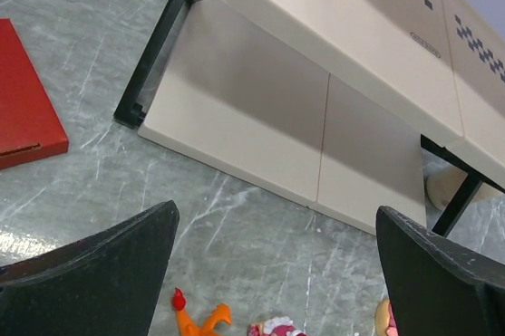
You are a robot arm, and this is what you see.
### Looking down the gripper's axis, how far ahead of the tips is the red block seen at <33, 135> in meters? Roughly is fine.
0.13

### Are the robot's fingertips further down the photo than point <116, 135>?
yes

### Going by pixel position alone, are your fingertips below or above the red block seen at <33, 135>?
below

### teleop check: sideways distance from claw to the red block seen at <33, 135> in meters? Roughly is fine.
left by 0.22

